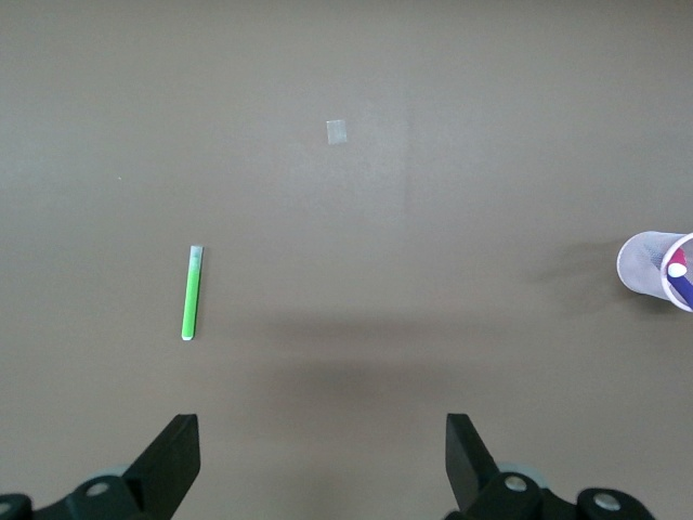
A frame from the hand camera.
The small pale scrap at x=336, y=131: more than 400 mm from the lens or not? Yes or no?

yes

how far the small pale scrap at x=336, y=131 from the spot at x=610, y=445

563 mm

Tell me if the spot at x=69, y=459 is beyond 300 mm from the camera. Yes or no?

yes

